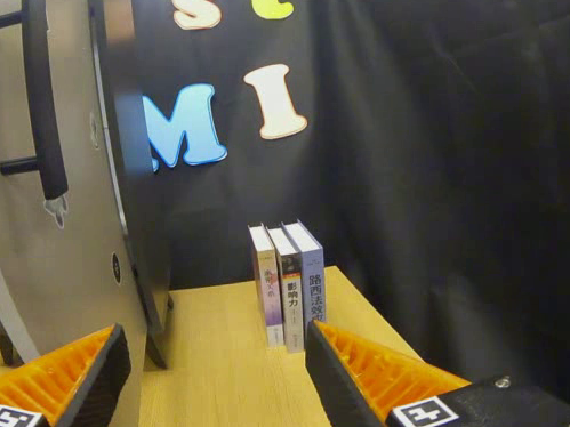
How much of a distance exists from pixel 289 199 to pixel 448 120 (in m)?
0.597

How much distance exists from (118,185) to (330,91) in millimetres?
950

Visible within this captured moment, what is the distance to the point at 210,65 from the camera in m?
1.132

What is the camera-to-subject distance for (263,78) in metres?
1.178

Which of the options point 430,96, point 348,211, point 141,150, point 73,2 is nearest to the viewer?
point 73,2

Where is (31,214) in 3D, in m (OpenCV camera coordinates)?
(-0.159, 0.005, 0.193)

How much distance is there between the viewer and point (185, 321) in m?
0.806

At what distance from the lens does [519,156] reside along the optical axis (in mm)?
651

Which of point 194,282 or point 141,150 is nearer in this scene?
point 141,150

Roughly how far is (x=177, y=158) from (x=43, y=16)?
101.1cm

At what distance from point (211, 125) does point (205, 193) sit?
0.257m

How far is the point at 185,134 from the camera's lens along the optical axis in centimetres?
112.7

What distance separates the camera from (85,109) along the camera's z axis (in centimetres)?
36.4

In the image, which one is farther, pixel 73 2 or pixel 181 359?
pixel 181 359

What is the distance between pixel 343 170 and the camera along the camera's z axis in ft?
4.062

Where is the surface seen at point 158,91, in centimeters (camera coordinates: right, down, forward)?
(-41.0, -45.2, 109.1)

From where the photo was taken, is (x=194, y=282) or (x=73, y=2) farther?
(x=194, y=282)

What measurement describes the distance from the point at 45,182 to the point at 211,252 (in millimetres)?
1042

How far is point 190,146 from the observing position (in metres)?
1.134

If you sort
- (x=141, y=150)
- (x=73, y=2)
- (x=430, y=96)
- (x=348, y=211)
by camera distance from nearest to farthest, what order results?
(x=73, y=2) → (x=141, y=150) → (x=430, y=96) → (x=348, y=211)

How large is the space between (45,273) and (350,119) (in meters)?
1.103

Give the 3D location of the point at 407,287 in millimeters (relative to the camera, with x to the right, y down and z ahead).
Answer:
(382, 262, 1071)

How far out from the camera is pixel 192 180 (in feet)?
3.760
